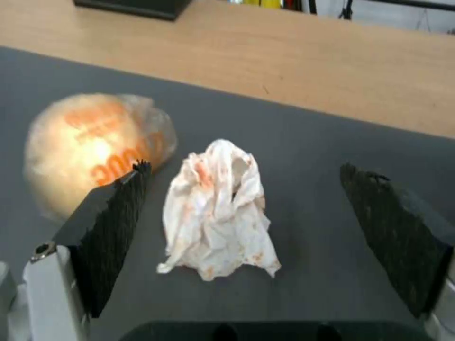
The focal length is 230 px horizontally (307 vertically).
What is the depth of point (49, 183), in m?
0.16
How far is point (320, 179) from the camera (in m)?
0.22
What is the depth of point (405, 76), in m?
0.34
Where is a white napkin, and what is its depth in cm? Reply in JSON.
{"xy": [215, 221], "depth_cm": 16.2}
